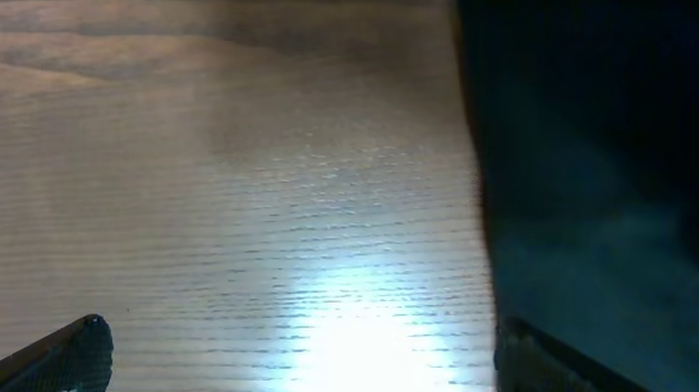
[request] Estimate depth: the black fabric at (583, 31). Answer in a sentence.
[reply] It's roughly 0.173m from the lens.
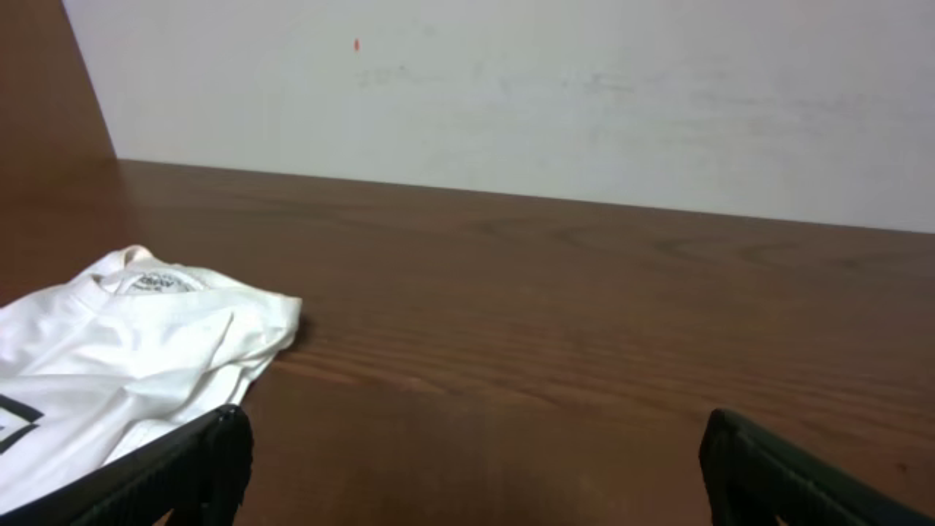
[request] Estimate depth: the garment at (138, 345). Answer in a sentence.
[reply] It's roughly 0.297m from the lens.
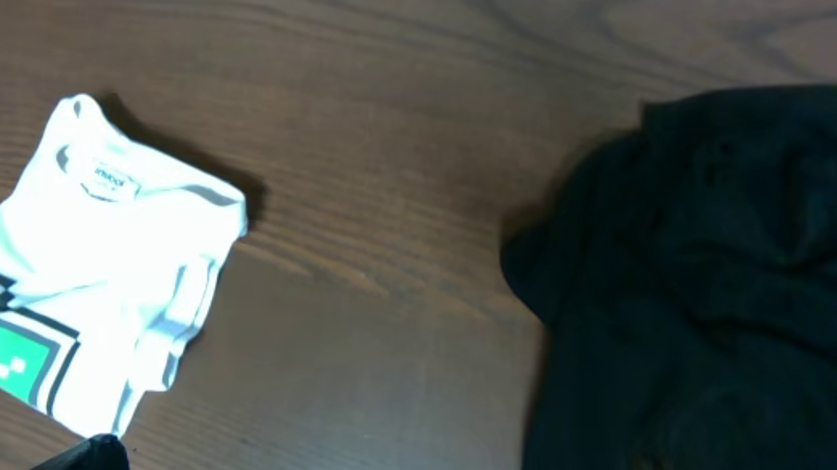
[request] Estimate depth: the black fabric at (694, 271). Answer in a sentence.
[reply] It's roughly 0.341m from the lens.
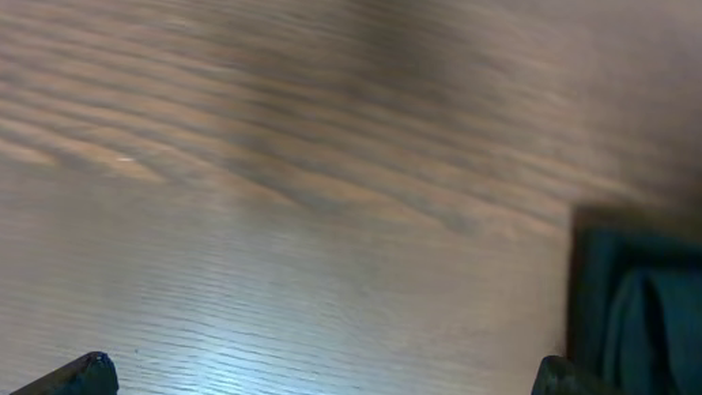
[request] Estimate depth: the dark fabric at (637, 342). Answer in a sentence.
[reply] It's roughly 0.239m from the lens.
